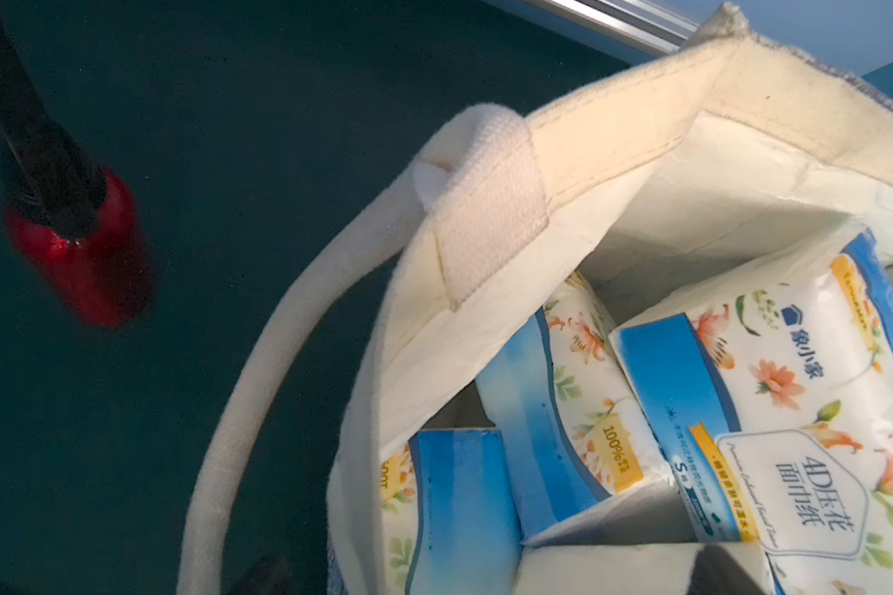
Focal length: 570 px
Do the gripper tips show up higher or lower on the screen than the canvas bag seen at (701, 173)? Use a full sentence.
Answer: The gripper tips are lower in the shot.
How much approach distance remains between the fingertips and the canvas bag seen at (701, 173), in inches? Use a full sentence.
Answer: Measured along the approach axis, the fingertips are short of the canvas bag seen at (701, 173) by 5.3 in.
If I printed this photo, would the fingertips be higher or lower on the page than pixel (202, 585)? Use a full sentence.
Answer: In the photo, the fingertips appear higher than pixel (202, 585).
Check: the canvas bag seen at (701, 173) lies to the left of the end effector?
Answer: No.
